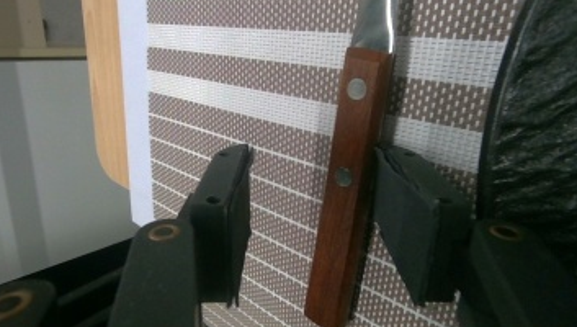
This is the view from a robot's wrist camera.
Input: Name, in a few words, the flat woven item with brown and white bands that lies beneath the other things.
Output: A striped woven placemat
Input: The surface at (74, 139) is further than the striped placemat located at (259, 56) by how much? Answer in a sentence.
Output: In this image, the surface at (74, 139) is behind the striped placemat located at (259, 56) by roughly 0.958 metres.
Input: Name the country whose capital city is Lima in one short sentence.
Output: Lima is the capital of Peru.
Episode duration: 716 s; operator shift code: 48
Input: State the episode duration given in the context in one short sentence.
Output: The episode duration is 716 s.
Input: Estimate the distance from the camera to the riveted wooden handle located at (350, 179). Answer in a sentence.
Output: From the viewpoint of this photo, the riveted wooden handle located at (350, 179) is 0.099 metres away.
Input: The surface at (74, 139) to the striped placemat located at (259, 56), how far? Answer in a sentence.
Output: In the real scene, the surface at (74, 139) and the striped placemat located at (259, 56) are separated by 1.166 metres, point to point.
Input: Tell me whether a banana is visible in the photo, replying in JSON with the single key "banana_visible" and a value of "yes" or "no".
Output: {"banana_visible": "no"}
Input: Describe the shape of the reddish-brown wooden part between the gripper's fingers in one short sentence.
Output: It is long, narrow and straight.
